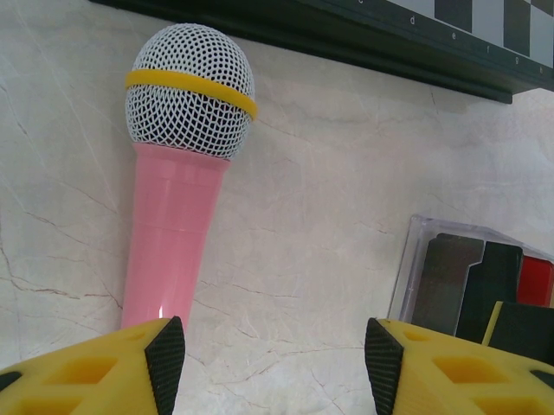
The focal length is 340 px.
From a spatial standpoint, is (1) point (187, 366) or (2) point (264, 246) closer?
(1) point (187, 366)

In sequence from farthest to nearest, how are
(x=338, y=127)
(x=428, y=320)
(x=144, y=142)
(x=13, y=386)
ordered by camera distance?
(x=428, y=320) > (x=338, y=127) > (x=144, y=142) > (x=13, y=386)

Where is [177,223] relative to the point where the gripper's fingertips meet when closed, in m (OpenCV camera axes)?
(-0.036, -0.030, 0.034)

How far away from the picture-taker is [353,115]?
0.722 ft

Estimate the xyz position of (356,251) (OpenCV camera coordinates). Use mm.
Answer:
(55, 28, 224)

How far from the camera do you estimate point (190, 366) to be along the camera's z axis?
0.17m

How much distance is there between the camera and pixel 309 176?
203mm

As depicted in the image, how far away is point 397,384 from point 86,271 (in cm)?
12.8

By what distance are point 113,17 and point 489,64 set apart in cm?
23.3

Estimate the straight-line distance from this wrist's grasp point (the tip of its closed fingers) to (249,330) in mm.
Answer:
98

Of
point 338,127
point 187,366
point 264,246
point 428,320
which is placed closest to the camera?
point 187,366

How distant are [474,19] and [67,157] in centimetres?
25.1

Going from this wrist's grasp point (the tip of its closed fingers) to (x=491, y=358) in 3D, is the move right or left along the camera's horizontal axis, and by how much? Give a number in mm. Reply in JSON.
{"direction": "right", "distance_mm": 43}

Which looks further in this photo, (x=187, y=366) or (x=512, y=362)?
(x=187, y=366)

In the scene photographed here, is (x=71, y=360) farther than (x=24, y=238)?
No

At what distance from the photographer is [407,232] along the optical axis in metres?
0.25

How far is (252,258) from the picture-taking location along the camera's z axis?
18.4cm

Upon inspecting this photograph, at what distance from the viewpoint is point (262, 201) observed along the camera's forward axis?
187 mm

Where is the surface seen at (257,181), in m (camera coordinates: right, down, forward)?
(-0.008, -0.014, 0.185)

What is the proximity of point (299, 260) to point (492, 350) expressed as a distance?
0.13m

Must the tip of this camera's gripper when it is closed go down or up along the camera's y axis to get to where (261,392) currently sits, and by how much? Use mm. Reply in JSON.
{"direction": "down", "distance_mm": 68}

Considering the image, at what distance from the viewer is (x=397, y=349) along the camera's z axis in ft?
0.24

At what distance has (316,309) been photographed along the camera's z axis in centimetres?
20.8

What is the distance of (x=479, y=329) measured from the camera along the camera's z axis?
219mm

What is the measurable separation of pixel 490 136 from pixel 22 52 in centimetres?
34.4

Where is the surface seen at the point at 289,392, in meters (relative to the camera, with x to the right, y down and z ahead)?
(0.010, 0.108, 0.199)

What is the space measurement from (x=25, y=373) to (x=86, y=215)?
91 millimetres
